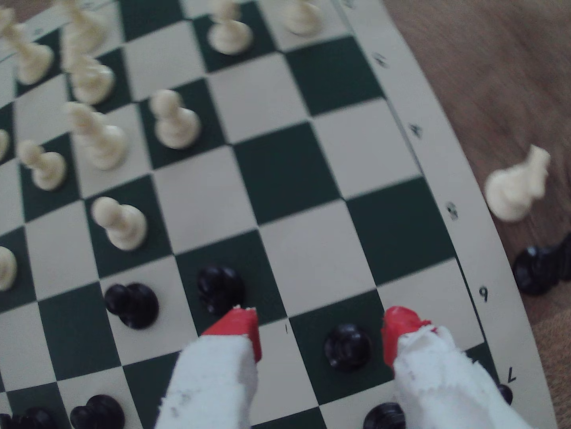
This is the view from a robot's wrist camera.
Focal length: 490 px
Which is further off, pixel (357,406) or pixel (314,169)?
pixel (314,169)
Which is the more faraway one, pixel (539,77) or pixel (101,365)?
pixel (539,77)
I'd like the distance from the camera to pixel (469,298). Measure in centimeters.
19
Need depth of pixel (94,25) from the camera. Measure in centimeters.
22
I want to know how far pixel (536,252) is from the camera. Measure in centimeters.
19
